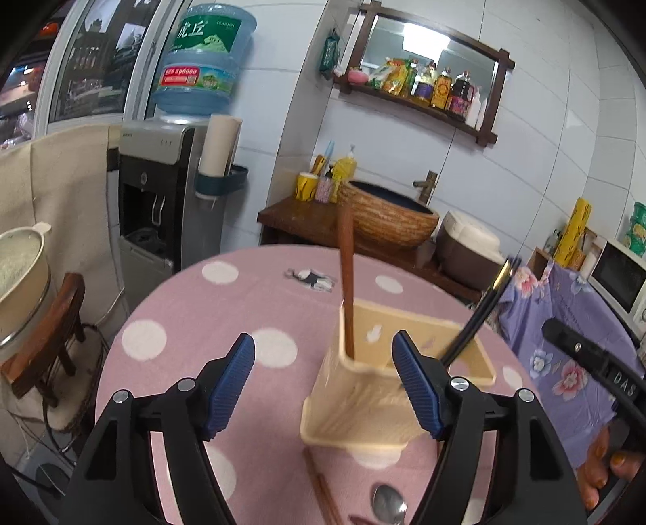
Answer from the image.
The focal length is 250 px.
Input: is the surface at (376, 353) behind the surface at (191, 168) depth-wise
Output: no
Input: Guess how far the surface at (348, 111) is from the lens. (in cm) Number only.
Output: 95.9
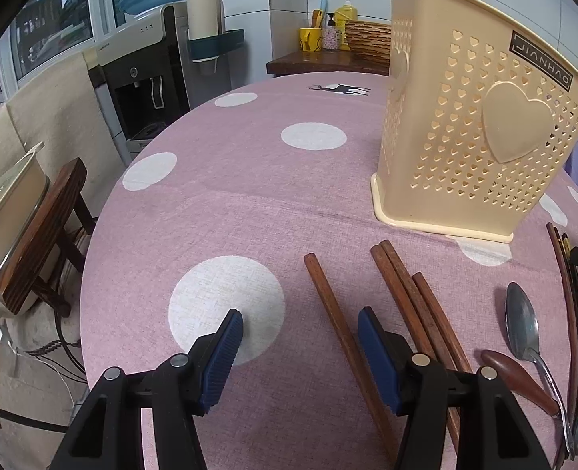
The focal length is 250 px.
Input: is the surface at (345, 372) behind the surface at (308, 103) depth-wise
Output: no
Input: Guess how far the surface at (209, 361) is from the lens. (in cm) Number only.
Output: 7.4
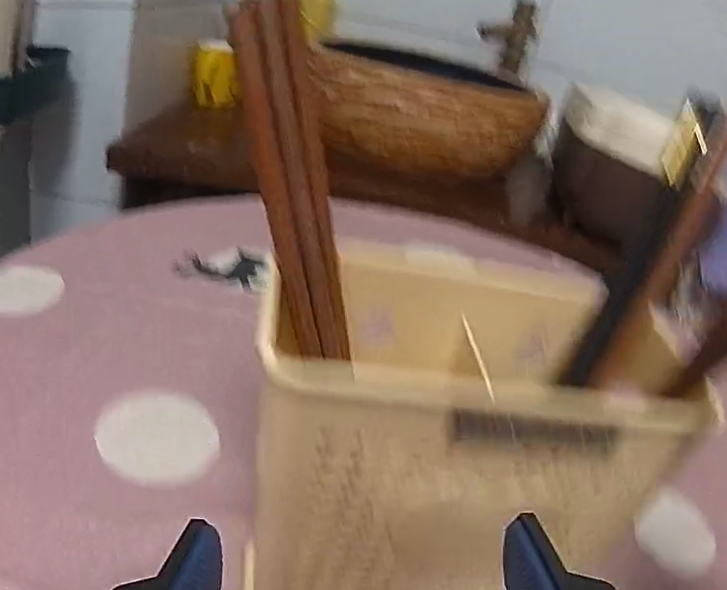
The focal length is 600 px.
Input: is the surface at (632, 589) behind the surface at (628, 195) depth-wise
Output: no
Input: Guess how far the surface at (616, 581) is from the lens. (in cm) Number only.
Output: 27.8
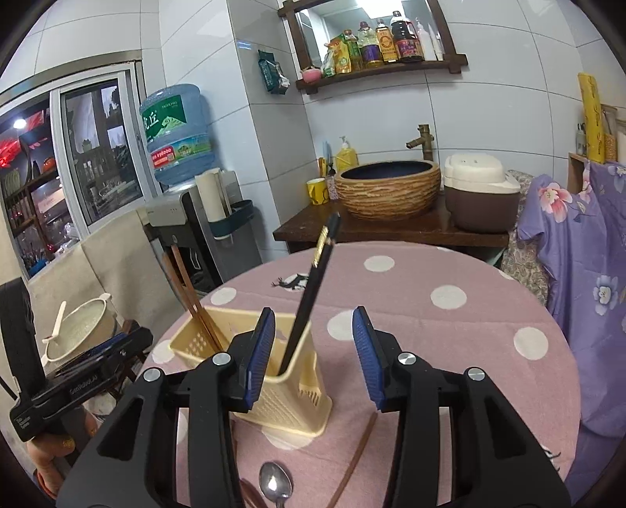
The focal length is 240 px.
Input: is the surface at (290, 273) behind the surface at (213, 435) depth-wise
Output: yes
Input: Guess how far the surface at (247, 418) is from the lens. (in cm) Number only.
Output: 26.1
